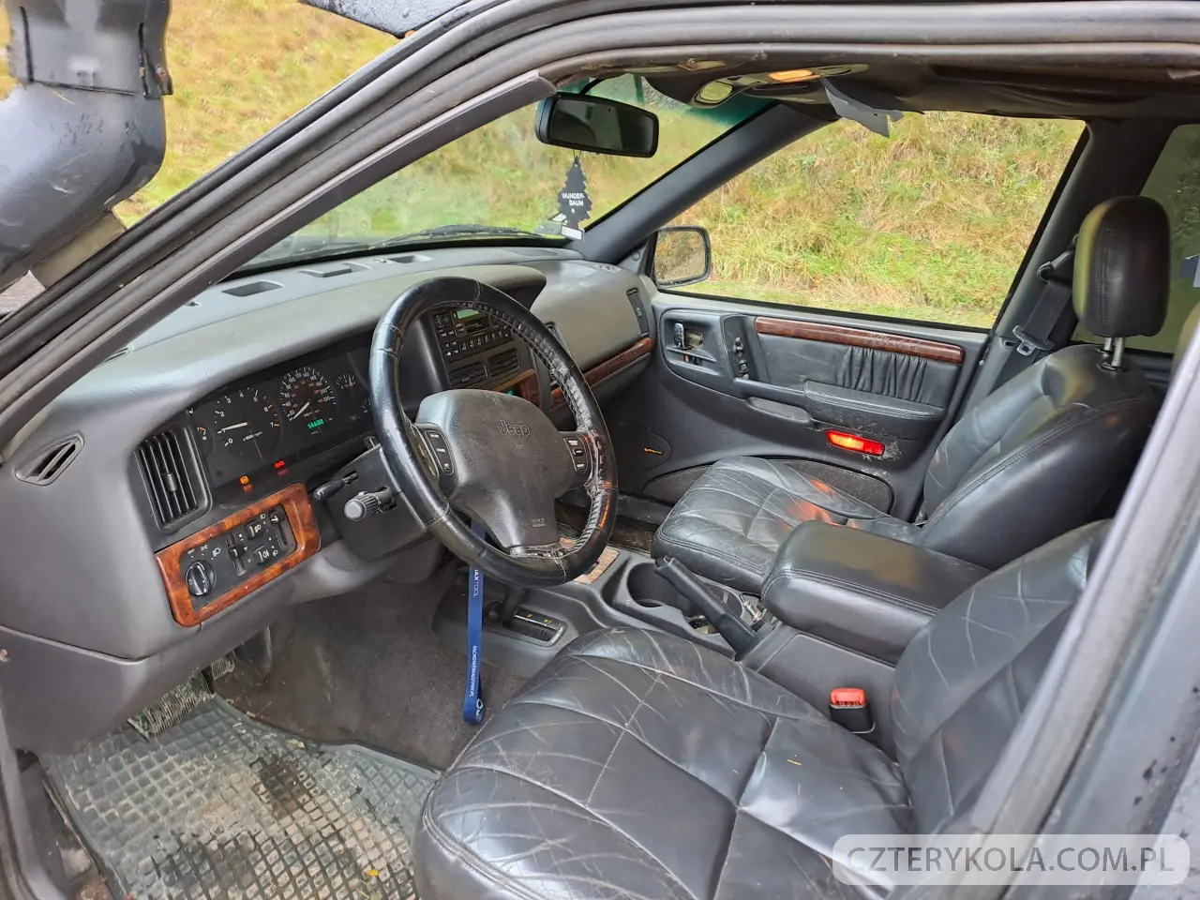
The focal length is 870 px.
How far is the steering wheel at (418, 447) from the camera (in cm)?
104.9
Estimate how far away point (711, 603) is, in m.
1.41
